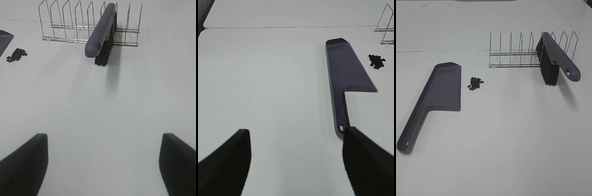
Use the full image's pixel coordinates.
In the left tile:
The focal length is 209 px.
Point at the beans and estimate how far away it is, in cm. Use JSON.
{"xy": [17, 55], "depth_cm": 60.7}
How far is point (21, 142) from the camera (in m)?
0.41
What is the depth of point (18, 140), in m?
0.41
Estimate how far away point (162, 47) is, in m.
0.63
